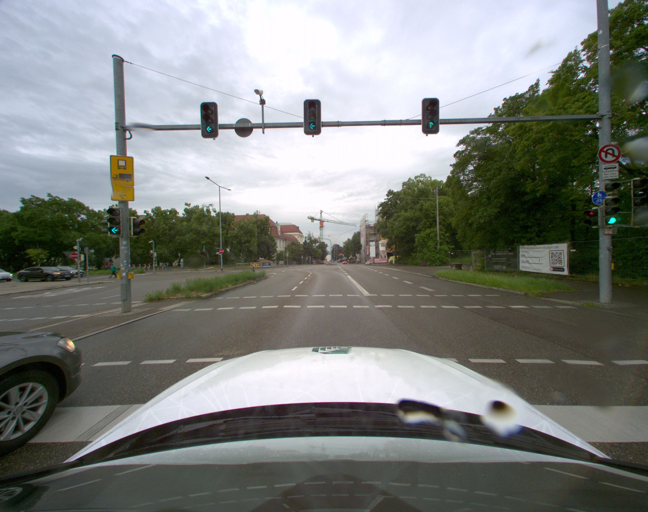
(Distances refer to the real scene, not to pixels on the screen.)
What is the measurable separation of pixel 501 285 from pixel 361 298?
716 cm

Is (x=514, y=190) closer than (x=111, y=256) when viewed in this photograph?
Yes

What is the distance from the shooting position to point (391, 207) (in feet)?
148

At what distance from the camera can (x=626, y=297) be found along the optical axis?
7987 millimetres

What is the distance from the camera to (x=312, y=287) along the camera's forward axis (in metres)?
12.4

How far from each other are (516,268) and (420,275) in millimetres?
6439

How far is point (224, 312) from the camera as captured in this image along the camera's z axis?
6.91 m

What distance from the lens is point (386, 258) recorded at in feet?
230

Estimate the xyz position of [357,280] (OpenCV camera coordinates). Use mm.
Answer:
(1819, 1643, 15301)

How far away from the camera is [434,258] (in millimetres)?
32883

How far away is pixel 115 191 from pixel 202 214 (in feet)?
155

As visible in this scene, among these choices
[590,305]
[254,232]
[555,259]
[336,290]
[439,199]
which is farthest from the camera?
[254,232]

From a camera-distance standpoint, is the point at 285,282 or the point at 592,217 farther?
the point at 285,282

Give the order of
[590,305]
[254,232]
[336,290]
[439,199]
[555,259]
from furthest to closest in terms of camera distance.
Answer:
[254,232] → [439,199] → [555,259] → [336,290] → [590,305]

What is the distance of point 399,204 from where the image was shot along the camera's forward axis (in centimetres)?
4168

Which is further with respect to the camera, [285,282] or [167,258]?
[167,258]

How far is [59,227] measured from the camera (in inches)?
1690

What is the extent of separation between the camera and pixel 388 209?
48.1m

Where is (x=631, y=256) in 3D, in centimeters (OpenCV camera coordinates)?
(1329, 7, 1062)

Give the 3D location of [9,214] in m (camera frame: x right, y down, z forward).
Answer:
(-55.77, -6.85, 42.32)

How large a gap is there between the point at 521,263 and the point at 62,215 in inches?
2463

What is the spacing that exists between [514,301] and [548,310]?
1.41m

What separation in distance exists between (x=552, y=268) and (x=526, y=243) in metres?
2.48
